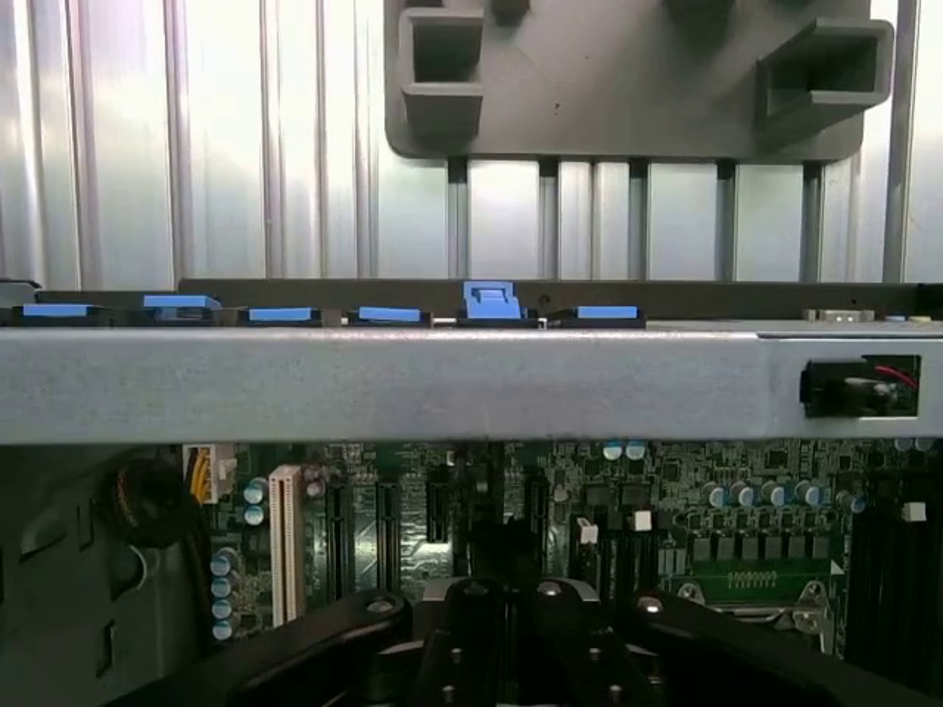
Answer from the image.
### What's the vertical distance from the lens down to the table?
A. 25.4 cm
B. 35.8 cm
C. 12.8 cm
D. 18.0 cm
A. 25.4 cm

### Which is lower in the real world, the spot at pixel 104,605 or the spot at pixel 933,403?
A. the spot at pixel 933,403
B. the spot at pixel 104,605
B. the spot at pixel 104,605

